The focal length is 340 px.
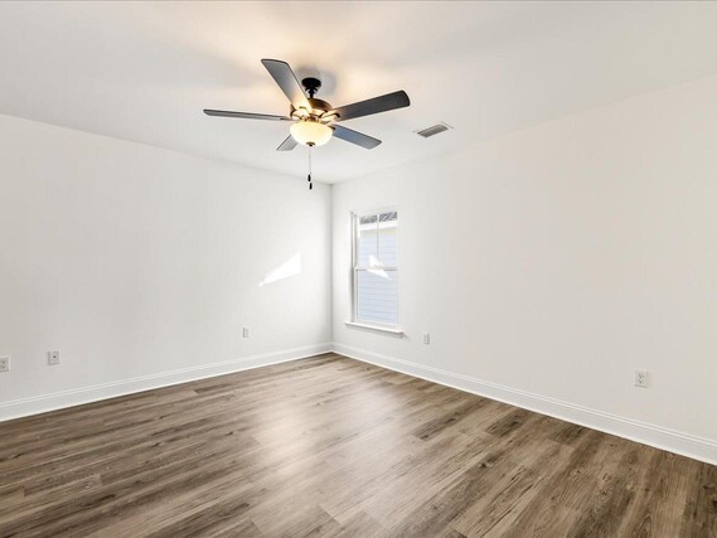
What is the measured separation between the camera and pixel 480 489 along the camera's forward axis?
1982 mm

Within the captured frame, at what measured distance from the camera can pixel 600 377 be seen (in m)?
2.75

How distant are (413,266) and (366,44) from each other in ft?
8.47

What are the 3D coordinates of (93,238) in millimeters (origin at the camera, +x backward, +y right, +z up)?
(-3301, -2576, 294)

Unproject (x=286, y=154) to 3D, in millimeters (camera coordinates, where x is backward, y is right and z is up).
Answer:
(-3836, -810, 1288)

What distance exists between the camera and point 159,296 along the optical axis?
145 inches

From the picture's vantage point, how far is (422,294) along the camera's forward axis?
13.3 ft

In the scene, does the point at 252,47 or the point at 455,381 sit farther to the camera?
the point at 455,381

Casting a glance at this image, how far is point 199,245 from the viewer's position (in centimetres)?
396

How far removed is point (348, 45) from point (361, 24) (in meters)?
0.18

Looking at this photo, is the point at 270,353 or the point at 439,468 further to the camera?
the point at 270,353

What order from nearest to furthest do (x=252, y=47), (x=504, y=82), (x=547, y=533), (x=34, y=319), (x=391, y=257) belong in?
(x=547, y=533) < (x=252, y=47) < (x=504, y=82) < (x=34, y=319) < (x=391, y=257)

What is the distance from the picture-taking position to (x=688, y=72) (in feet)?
7.51

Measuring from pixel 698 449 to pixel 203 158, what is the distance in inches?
200

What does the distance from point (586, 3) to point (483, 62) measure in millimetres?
579

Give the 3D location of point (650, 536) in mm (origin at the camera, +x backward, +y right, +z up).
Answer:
(-1658, 1404, -1285)

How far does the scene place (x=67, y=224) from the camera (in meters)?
3.17

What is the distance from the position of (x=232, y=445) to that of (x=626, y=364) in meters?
3.01

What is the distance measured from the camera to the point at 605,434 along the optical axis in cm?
267

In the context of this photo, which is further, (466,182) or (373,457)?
(466,182)

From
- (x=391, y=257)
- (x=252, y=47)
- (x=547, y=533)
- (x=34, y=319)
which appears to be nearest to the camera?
(x=547, y=533)

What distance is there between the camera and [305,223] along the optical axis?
16.2ft

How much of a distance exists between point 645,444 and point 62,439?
4314mm
